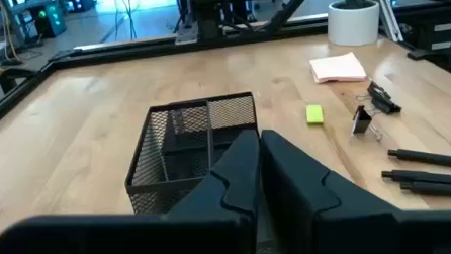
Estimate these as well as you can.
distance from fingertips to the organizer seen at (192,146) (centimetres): 19.3
